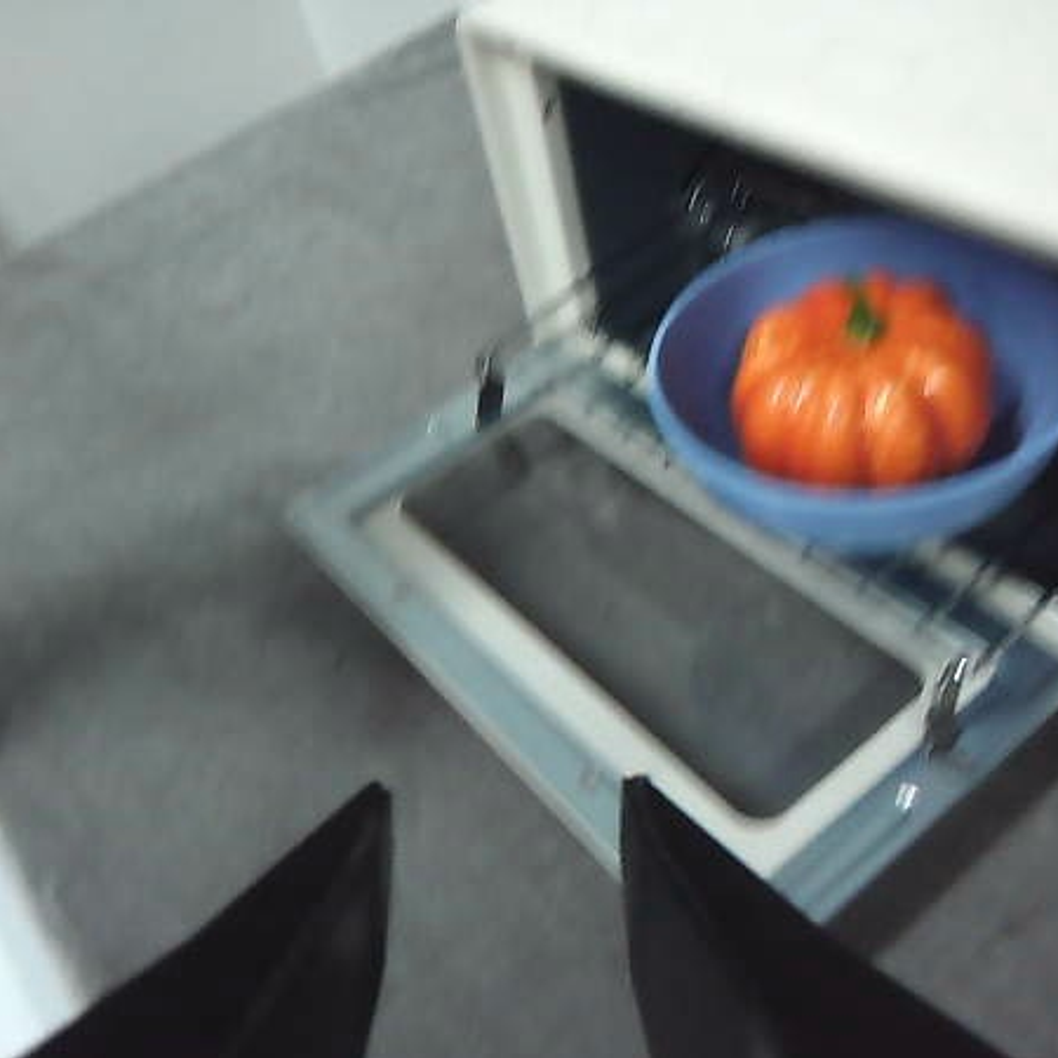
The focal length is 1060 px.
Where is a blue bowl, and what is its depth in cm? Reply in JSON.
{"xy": [1038, 327], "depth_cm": 32.6}
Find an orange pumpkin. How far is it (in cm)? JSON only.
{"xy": [861, 386], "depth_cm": 32.5}
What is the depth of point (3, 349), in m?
0.69
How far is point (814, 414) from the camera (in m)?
0.33
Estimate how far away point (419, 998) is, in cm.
37.4
